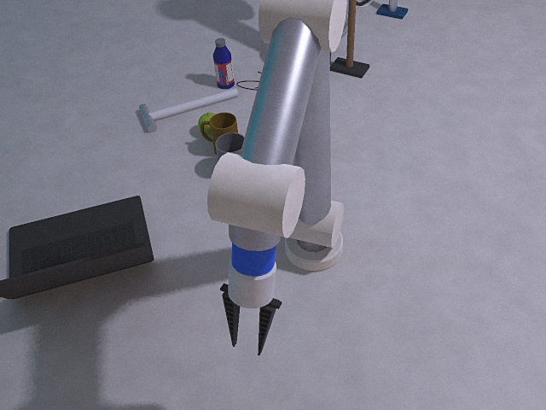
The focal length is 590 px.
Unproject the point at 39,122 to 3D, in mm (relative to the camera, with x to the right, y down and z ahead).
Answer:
(-695, -245, 1764)

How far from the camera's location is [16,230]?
1.446 metres

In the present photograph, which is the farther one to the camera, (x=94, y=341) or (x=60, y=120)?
(x=60, y=120)

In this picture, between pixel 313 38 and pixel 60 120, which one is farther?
pixel 60 120

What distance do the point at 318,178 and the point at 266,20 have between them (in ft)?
1.178

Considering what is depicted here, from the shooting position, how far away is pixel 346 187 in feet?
4.927

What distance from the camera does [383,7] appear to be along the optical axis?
6.876 ft

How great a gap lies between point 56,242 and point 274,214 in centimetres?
81.8

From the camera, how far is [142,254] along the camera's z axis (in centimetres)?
124.6

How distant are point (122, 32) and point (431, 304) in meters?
1.476

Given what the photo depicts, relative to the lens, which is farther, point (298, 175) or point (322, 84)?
point (322, 84)

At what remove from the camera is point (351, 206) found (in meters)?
1.456

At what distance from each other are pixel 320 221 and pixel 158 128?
2.254 feet

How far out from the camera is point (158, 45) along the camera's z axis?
2.029 m

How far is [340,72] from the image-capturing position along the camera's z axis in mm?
1848

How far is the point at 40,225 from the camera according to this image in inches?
57.15

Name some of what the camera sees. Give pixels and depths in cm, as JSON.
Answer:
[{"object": "hammer", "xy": [182, 108], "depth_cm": 174.1}, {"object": "laptop", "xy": [75, 244], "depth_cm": 140.1}]

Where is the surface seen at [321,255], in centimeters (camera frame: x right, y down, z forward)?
(10.7, 11.2, 130.9)
